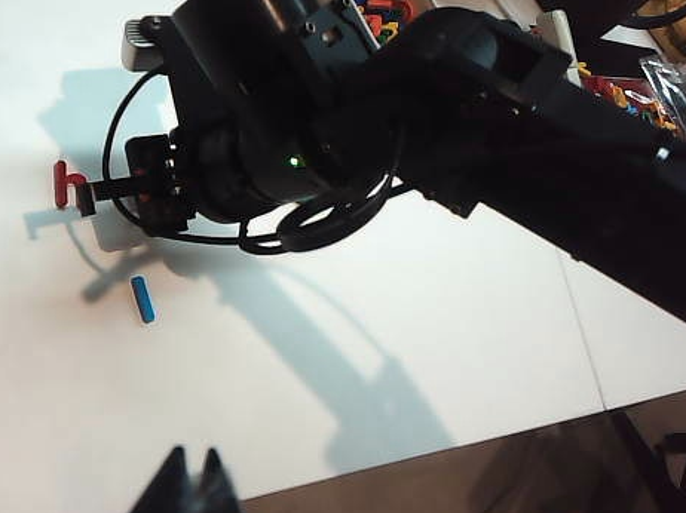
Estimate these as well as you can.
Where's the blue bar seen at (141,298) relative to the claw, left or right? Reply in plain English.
For the blue bar seen at (141,298), it's left.
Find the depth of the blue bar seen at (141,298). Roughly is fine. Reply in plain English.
45 centimeters from the camera.
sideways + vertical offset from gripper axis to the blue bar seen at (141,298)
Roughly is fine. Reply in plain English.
Move 7 centimeters left and 19 centimeters down.
